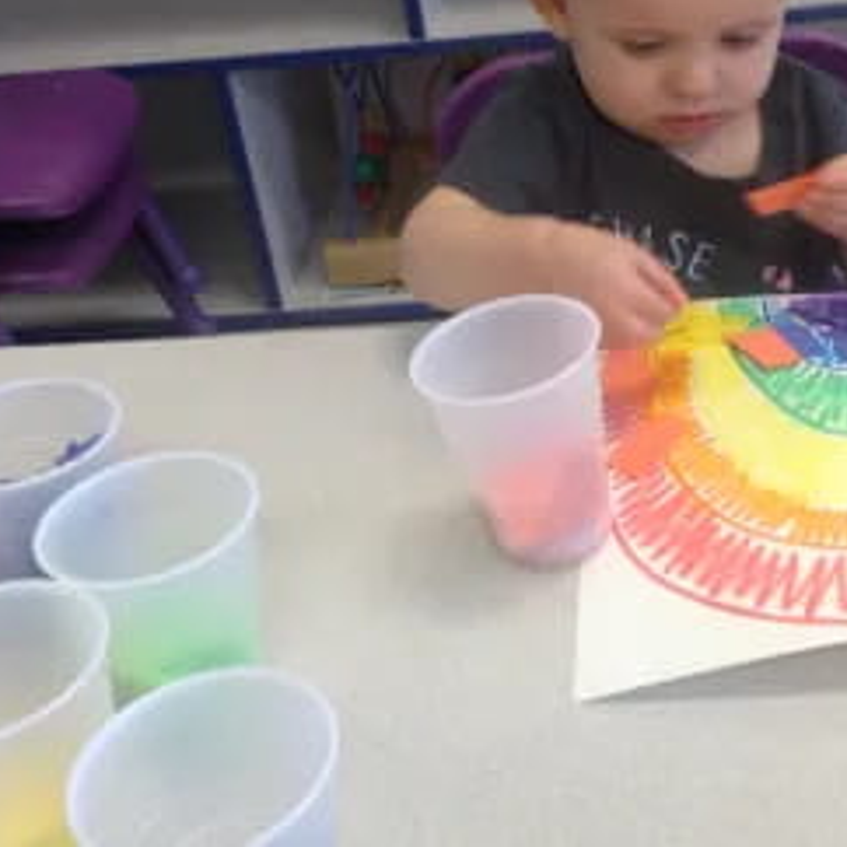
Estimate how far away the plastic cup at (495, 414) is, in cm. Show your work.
Edges: (522, 295), (522, 561)
True size ≈ 11.6 cm
Apparent size = 561 - 295 = 266 px
Focal length ≈ 1580 px
Depth = focal length × true size / apparent size = 1580 × 11.6 / 266 = 68.9 cm
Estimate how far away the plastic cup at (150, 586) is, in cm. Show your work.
Edges: (148, 452), (146, 691)
True size ≈ 9.6 cm
Apparent size = √((148 - 146)² + (691 - 452)²) = 239 px
Depth = focal length × true size / apparent size = 1580 × 9.6 / 239 = 63.5 cm
